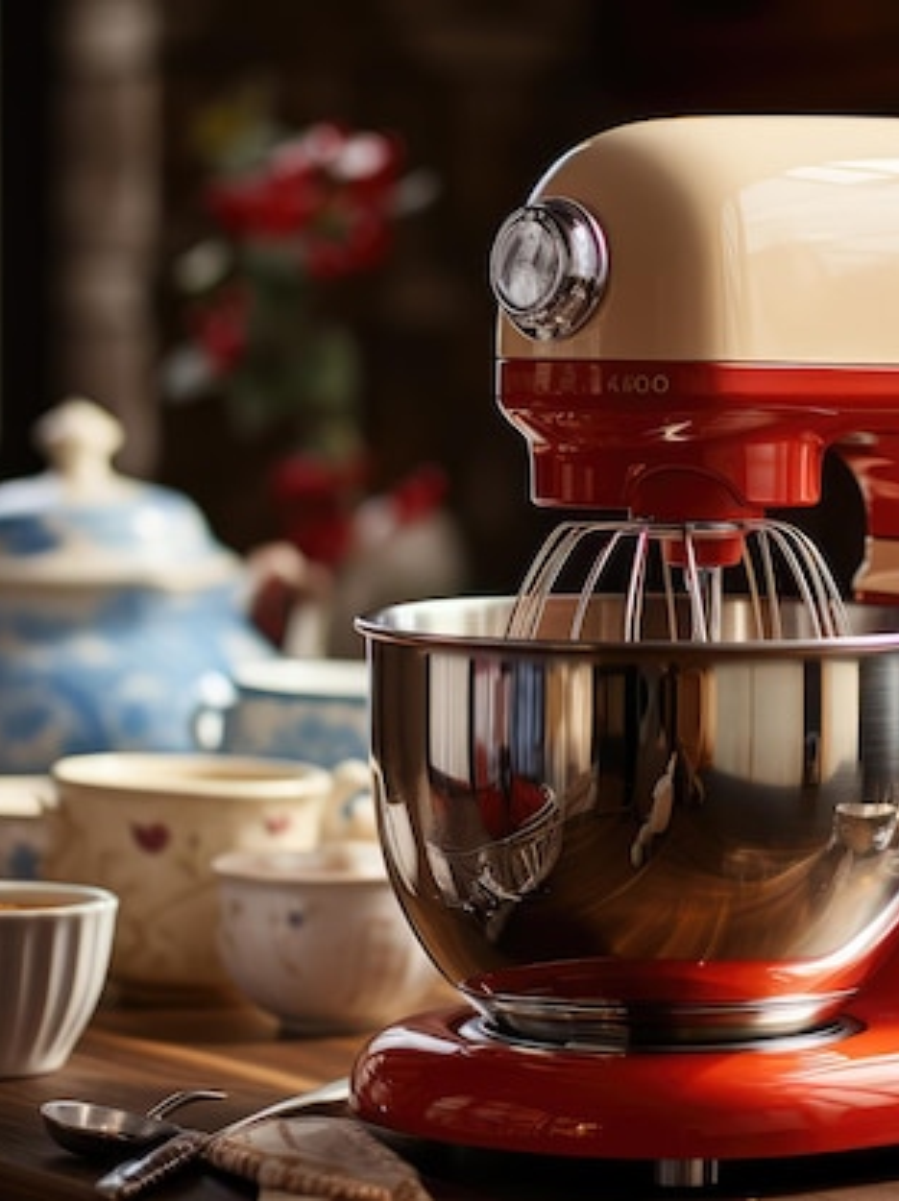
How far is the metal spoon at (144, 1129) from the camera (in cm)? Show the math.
Edges: (40, 1112), (226, 1098)
Physical span parallel to the image plane ≈ 5.9 cm
Span in pixels = sqrt((226 - 40)^2 + (1112 - 1098)^2) = 187 px
Focal length ≈ 4570 px
Depth = focal length * physical span / span in pixels = 4570 * 5.9 / 187 = 144.2 cm
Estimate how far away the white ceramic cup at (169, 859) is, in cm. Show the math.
Edges: (49, 841), (318, 839)
Physical span parallel to the image plane ≈ 10.0 cm
Span in pixels = sqrt((318 - 49)^2 + (841 - 839)^2) = 269 px
Depth = focal length * physical span / span in pixels = 4570 * 10.0 / 269 = 169.9 cm
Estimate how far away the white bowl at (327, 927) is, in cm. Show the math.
Edges: (222, 963), (431, 963)
Physical span parallel to the image plane ≈ 7.5 cm
Span in pixels = 431 - 222 = 209 px
Depth = focal length * physical span / span in pixels = 4570 * 7.5 / 209 = 164.0 cm
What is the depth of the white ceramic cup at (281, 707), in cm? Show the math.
Edges: (192, 713), (370, 713)
Physical span parallel to the image plane ≈ 7.2 cm
Span in pixels = 370 - 192 = 178 px
Depth = focal length * physical span / span in pixels = 4570 * 7.2 / 178 = 184.9 cm
